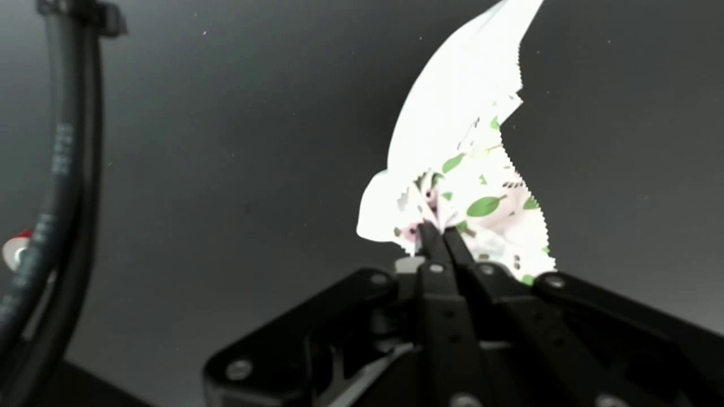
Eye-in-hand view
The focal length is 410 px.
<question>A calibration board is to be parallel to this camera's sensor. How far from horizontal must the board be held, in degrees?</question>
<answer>28 degrees</answer>
